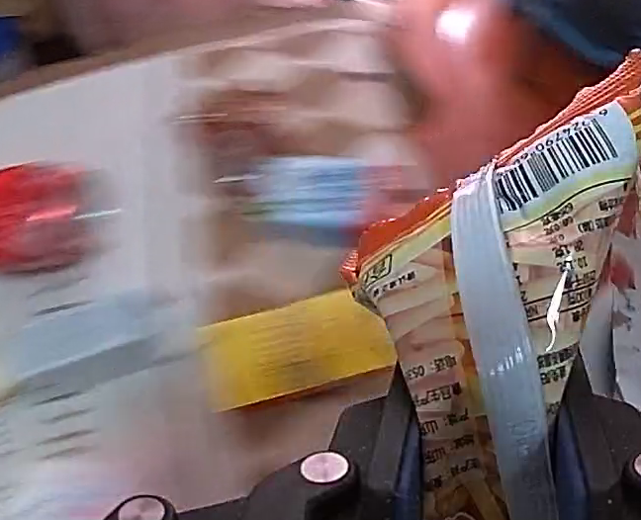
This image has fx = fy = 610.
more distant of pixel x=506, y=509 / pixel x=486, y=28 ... Pixel x=486, y=28
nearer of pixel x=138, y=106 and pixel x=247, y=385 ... Pixel x=247, y=385
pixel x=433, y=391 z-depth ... 0.099 m
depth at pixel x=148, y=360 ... 0.377 m
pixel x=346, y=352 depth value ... 0.355 m
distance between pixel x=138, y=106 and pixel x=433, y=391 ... 0.453 m
